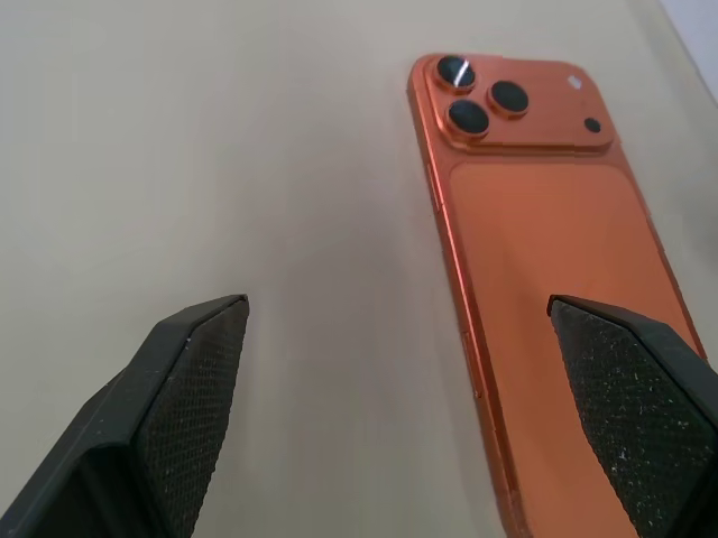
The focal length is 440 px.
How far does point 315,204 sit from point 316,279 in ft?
0.08

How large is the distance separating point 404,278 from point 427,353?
2.3cm

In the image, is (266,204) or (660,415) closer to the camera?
(660,415)

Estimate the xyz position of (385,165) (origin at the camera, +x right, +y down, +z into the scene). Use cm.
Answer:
(0.8, -3.4, 14.5)

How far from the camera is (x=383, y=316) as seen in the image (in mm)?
124

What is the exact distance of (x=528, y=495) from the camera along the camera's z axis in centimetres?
10.7

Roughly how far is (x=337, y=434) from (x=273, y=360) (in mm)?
24

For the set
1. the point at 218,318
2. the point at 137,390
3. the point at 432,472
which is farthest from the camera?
the point at 432,472

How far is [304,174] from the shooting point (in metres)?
0.14

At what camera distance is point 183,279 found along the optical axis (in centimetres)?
11.4

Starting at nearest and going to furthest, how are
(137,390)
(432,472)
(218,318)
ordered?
1. (137,390)
2. (218,318)
3. (432,472)

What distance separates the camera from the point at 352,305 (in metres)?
0.12

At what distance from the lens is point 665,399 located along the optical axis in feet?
0.20

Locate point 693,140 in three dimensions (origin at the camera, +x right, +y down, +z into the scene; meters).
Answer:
(0.142, -0.056, 0.187)

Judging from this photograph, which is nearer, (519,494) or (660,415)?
(660,415)

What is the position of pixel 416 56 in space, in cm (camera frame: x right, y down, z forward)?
(2.1, -8.0, 16.5)

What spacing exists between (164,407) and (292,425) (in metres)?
0.05

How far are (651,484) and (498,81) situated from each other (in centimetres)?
13.2

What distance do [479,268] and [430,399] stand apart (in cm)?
4.0

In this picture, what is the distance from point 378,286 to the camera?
12.8cm

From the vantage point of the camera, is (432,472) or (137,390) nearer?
(137,390)

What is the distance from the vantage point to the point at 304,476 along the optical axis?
10.2cm

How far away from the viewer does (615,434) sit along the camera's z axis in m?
0.07
